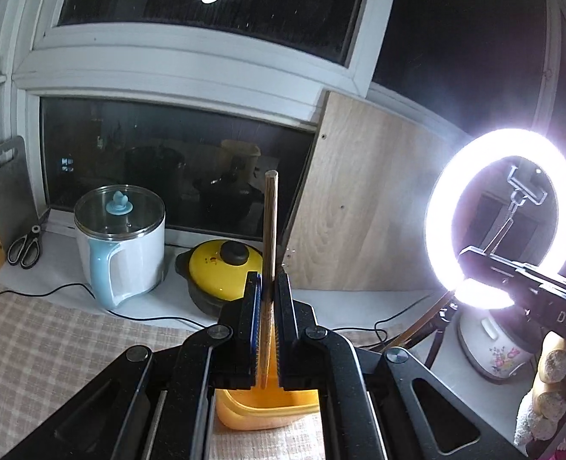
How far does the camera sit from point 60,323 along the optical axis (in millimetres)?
298

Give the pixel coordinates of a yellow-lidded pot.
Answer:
(222, 269)

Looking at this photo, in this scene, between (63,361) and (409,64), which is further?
(409,64)

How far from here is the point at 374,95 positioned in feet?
1.57

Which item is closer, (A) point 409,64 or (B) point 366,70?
(B) point 366,70

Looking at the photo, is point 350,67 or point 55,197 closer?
point 350,67

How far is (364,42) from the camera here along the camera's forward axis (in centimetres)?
37.9

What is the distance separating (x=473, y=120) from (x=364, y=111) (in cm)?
42.7

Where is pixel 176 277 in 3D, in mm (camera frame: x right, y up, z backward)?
(-212, -98, -491)

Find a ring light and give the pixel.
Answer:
[498, 218]

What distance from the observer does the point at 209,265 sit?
1.376ft

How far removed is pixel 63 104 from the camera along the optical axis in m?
0.36

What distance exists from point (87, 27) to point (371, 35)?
526mm

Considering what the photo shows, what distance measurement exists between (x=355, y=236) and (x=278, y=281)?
46.2 centimetres

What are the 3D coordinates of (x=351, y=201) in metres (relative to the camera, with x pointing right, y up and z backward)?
(0.136, 0.055, -0.504)

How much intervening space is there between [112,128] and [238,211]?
0.34 m

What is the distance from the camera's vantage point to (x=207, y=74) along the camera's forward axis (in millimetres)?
361

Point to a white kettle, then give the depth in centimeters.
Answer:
[124,252], 34.2 centimeters

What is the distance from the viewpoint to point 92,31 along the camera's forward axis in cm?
26.1

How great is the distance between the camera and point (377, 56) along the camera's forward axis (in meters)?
0.40
